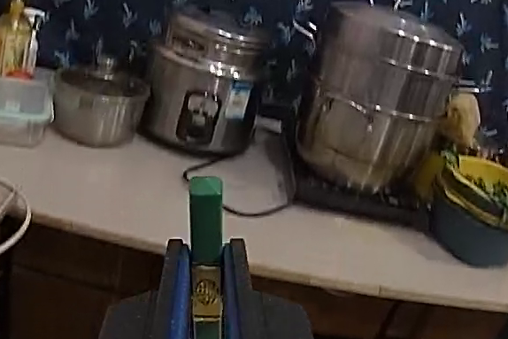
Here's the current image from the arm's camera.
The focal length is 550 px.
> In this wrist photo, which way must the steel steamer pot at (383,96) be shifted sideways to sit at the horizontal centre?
left
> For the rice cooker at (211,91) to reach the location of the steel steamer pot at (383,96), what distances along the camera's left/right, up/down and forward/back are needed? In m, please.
0.301 right; 0.010 down; 0.100 back
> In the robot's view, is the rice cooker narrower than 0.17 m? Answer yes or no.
No.
